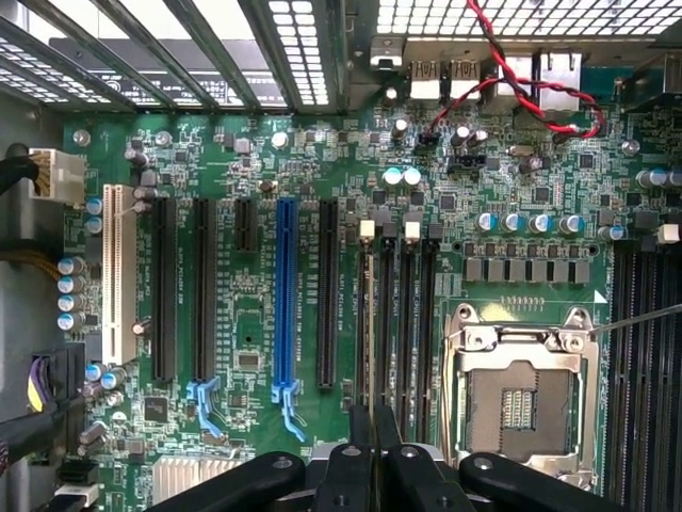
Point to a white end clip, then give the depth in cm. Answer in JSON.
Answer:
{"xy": [368, 226], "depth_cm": 19.0}

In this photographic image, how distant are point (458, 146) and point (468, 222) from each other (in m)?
0.04

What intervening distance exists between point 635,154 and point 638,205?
0.082 feet

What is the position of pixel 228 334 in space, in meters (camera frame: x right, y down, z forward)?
(-0.056, 0.037, 0.212)

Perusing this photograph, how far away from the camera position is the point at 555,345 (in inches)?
8.06

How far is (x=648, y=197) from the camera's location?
20.4cm

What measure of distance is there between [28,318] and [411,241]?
185 millimetres

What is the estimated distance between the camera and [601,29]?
160mm

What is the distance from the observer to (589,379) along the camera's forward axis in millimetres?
205

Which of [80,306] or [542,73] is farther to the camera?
[80,306]

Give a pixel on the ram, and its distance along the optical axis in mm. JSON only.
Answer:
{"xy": [370, 321], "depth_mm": 200}

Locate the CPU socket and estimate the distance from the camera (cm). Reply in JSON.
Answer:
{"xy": [519, 396], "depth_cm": 20.7}

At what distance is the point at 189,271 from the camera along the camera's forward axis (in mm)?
211

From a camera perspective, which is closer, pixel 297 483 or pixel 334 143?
pixel 297 483

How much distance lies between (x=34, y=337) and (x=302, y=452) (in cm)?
14.3

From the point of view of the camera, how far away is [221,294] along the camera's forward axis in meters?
0.21

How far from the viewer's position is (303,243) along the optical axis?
0.21 metres

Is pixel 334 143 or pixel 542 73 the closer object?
pixel 542 73

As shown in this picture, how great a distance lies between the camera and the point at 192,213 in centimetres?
21.1

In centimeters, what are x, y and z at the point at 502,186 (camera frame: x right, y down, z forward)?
(8.0, -3.7, 20.6)
